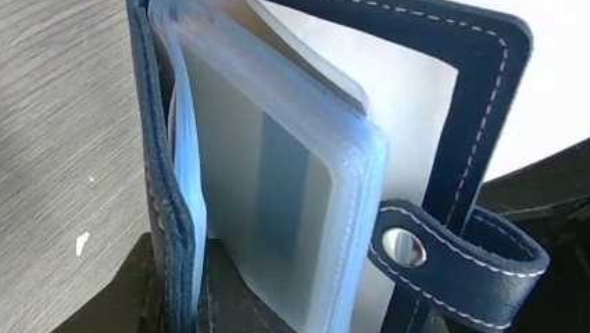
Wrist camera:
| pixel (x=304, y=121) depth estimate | 4 inches. |
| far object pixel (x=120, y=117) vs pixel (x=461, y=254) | Pixel (x=120, y=117). |
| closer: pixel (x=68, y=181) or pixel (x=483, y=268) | Pixel (x=483, y=268). |
